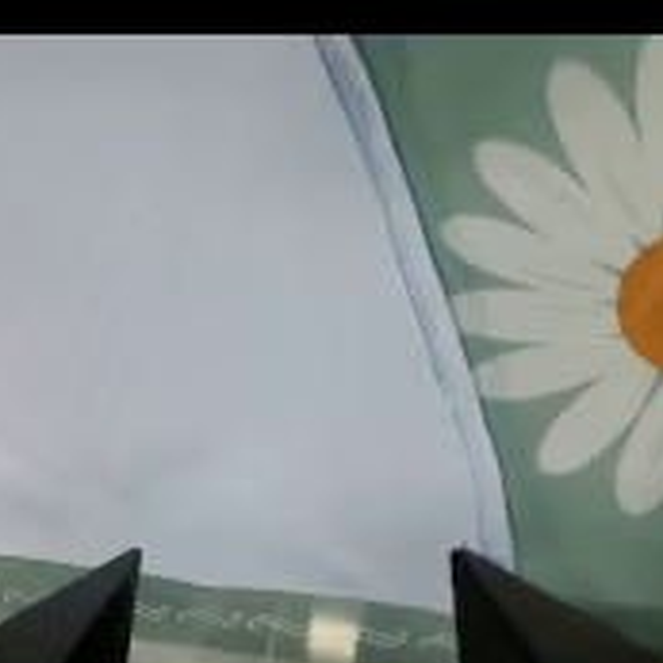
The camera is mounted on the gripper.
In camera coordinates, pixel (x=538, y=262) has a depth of 20.5 centimeters.
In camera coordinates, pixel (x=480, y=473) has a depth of 24.1 centimeters.
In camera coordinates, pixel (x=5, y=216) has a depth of 26.8 centimeters.
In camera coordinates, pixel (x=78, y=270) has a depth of 26.7 centimeters.
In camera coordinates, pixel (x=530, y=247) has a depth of 20.4 centimeters.
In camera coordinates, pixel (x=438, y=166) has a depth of 20.4 centimeters.
